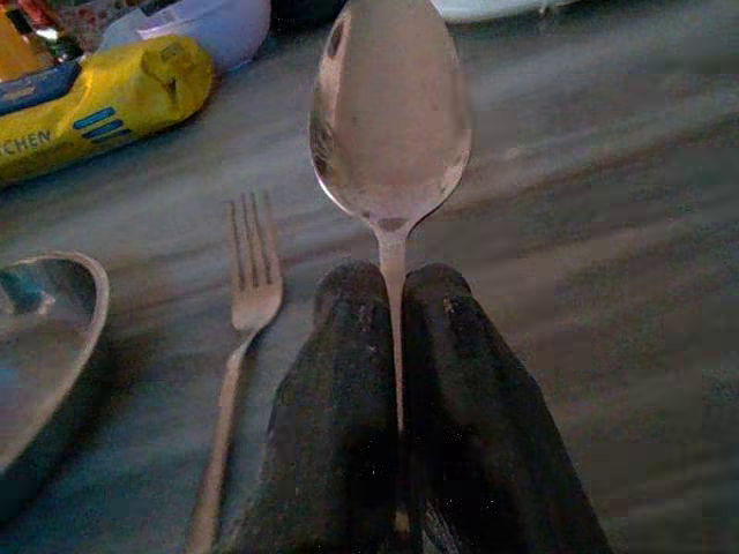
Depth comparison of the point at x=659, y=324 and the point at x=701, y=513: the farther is the point at x=659, y=324.
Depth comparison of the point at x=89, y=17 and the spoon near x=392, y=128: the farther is the point at x=89, y=17.
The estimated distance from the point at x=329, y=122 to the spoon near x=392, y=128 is 1.6 centimetres.
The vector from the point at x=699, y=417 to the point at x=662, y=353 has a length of 1.8 centimetres.
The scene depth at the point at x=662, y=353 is 11.9 centimetres.
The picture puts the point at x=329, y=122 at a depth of 11.4 centimetres.
